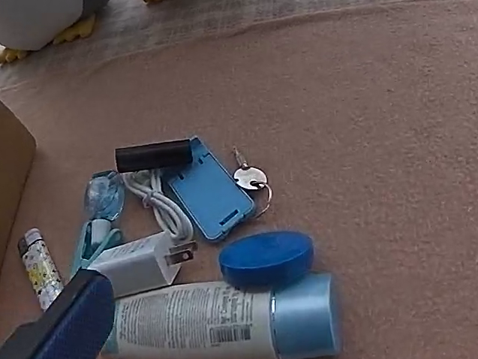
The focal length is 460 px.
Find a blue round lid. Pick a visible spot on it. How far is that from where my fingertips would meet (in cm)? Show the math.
Where the fingertips would meet: at (310, 268), depth ≈ 12.9 cm
Blue round lid: at (277, 257), depth ≈ 22.4 cm
Forward = object depth − fingertip depth = 22.4 − 12.9 = 9.5 cm
Right of the fingertips ≈ -1.6 cm
Down from the fingertips ≈ 2.1 cm
Straight-line distance = √(forward² + right² + down²) = √(9.5² + (-1.6)² + 2.1²) = 9.9 cm
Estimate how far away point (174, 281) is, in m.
0.260
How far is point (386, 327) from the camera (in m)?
0.222
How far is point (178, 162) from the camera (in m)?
0.299
